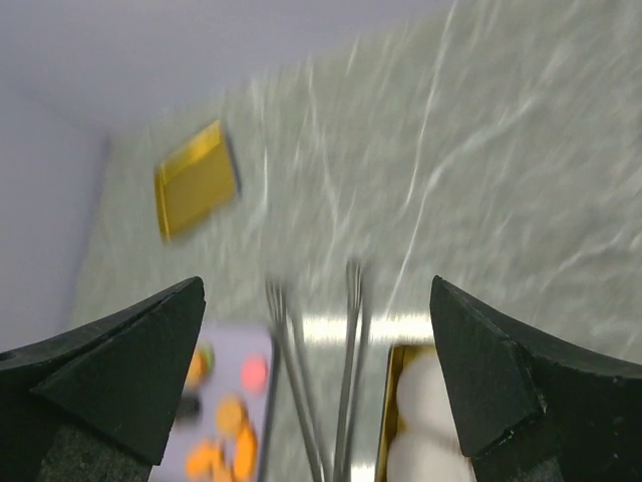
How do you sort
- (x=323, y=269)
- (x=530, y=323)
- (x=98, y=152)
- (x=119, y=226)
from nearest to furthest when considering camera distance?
(x=530, y=323) → (x=323, y=269) → (x=119, y=226) → (x=98, y=152)

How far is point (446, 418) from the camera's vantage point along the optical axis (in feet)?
1.28

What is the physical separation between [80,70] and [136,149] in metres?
0.17

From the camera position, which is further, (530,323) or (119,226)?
(119,226)

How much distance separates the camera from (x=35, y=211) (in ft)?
2.53

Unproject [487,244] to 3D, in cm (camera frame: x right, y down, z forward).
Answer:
(17.5, 0.6, 43.5)

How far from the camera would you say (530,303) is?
39.7 centimetres

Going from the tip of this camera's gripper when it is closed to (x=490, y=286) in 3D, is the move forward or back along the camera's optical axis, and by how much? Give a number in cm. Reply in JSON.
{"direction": "forward", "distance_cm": 27.0}

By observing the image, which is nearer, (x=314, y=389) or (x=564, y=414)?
(x=564, y=414)

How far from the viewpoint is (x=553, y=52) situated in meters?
0.46

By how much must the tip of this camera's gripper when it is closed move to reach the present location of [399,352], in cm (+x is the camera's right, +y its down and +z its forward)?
(7.9, 10.0, 26.0)

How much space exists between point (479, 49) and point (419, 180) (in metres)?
0.19

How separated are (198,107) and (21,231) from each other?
411mm

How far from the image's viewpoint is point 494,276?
0.42 m

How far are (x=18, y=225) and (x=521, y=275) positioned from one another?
33.85 inches

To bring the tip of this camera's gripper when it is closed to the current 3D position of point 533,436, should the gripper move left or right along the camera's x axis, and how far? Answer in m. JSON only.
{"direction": "right", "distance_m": 0.044}

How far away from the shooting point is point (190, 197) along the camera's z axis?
2.302ft

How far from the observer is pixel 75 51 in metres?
0.68

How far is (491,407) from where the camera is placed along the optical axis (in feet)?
0.30

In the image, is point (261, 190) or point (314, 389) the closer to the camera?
point (314, 389)

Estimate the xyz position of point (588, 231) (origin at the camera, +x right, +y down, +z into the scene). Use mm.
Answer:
(260, -7, 391)

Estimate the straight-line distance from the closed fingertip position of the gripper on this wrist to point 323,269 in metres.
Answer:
0.38

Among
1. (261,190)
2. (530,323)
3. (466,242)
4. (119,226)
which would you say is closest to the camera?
(530,323)

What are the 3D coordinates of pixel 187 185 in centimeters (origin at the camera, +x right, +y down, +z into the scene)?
(-25.8, -9.8, 71.8)

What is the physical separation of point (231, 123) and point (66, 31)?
0.955ft

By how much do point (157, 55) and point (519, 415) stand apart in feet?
2.54

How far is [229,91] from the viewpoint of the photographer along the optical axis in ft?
2.45
